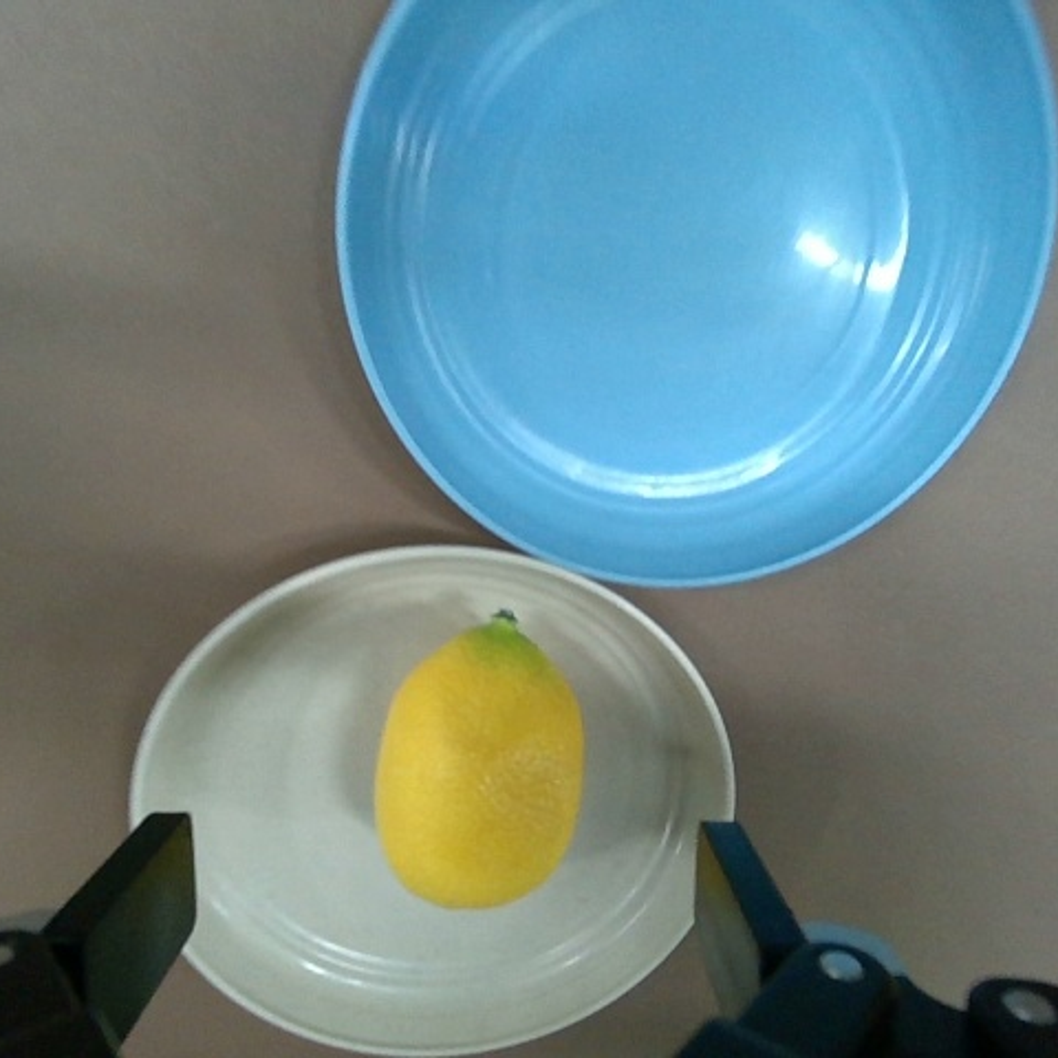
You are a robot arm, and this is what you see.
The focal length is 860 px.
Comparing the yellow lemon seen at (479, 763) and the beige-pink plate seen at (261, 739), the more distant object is the beige-pink plate.
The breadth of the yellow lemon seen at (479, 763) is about 6 cm.
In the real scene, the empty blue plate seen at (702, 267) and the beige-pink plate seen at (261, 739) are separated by 20 cm, point to point.
